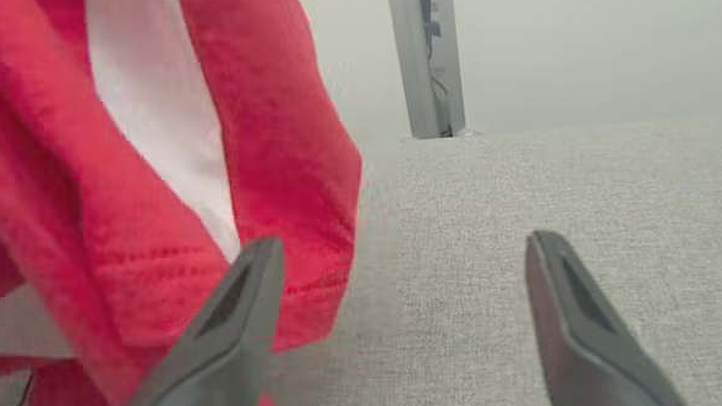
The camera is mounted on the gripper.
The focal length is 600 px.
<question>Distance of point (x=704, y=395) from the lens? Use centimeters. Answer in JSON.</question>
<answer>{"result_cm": 20.2}</answer>
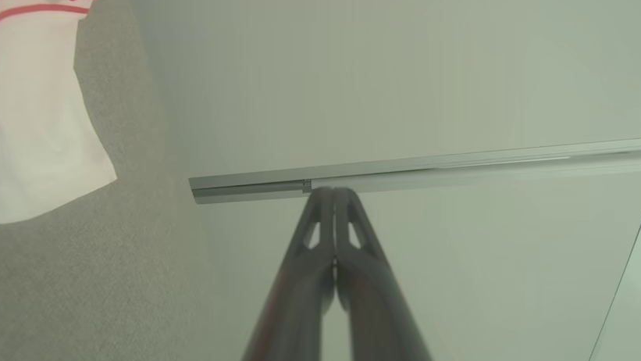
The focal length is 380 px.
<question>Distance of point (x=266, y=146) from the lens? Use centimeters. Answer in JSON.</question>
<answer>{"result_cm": 72.9}</answer>
